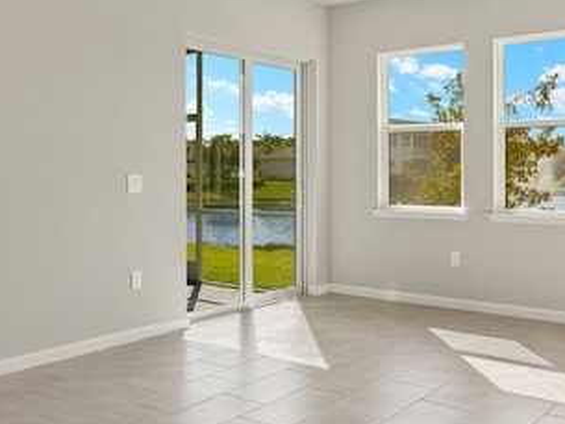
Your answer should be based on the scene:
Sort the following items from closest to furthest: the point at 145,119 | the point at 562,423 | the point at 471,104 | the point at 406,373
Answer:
the point at 562,423, the point at 406,373, the point at 145,119, the point at 471,104

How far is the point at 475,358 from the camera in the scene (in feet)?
14.1

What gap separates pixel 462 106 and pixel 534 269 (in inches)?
55.4

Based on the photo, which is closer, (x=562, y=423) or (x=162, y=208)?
(x=562, y=423)

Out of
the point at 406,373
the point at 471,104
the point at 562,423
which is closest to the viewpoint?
the point at 562,423

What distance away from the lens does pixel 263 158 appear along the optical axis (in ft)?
19.4

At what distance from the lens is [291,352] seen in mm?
4439

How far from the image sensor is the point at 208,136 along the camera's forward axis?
17.7 ft

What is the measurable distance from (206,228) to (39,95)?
1.75 meters

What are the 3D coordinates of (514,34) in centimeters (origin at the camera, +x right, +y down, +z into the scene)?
(178, -137, 534)

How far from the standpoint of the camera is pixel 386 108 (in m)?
6.22

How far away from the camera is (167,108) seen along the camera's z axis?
491 cm

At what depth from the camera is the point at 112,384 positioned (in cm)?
382

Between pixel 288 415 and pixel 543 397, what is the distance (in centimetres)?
130

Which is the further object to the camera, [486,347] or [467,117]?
[467,117]

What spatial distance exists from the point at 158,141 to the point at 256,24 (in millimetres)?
1417

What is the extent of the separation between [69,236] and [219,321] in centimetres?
148

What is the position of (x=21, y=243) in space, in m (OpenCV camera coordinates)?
(-1.49, 0.18, 4.08)

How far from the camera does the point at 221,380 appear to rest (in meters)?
3.87

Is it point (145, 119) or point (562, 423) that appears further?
point (145, 119)

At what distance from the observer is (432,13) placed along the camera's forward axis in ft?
18.9

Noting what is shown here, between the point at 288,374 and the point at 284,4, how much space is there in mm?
3276

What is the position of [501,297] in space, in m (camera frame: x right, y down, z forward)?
(1.70, 0.66, 5.54)
